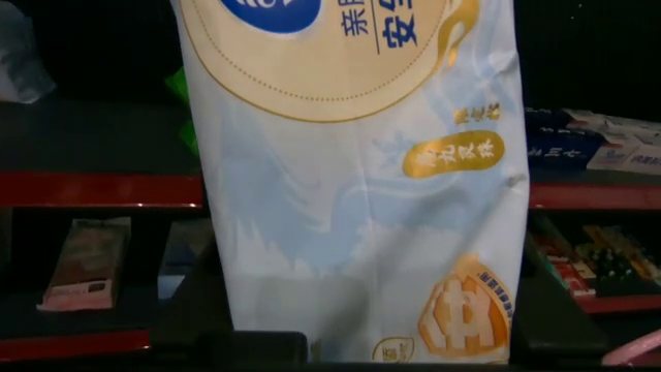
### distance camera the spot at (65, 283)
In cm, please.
It's roughly 67.8 cm from the lens.

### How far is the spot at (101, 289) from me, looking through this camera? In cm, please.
Roughly 67.8 cm from the viewpoint.

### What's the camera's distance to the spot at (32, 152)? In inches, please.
About 15.4 in from the camera.

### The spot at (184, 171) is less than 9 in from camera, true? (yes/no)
no

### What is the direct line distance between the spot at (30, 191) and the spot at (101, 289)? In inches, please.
I'd say 14.8 in.

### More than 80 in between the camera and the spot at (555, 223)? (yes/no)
no

